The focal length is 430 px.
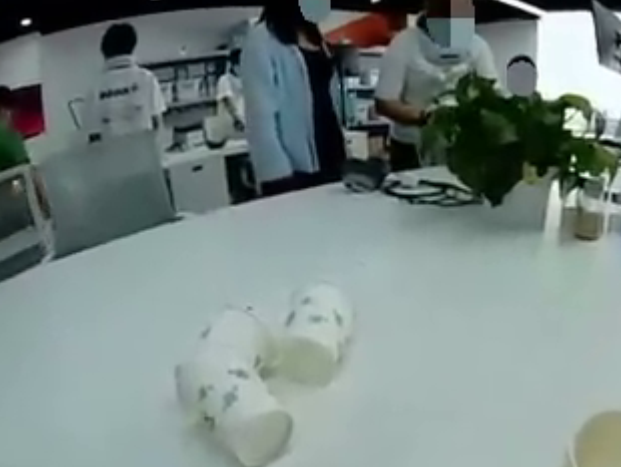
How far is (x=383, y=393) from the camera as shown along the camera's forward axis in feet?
1.166

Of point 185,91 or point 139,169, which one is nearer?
point 139,169

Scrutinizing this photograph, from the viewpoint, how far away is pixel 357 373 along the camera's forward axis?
0.389 m

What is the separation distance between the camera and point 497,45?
5798mm

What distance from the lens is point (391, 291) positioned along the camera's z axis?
0.551 meters

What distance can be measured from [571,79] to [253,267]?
5.867 metres

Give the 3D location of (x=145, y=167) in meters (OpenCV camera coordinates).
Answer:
(-0.612, -0.256, 1.466)

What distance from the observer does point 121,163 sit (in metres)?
1.419

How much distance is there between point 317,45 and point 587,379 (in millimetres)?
1551

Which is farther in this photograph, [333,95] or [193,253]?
[333,95]

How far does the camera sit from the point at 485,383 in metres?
0.345

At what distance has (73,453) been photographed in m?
0.313

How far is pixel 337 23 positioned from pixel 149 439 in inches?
248.99

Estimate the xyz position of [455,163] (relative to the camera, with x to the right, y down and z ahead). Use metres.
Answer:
(0.288, -0.149, 0.820)

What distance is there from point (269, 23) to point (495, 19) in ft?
19.657

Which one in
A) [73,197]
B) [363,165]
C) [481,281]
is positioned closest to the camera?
[481,281]

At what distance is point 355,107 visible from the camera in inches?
219.30

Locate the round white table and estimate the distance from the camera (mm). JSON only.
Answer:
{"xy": [415, 329], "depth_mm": 453}
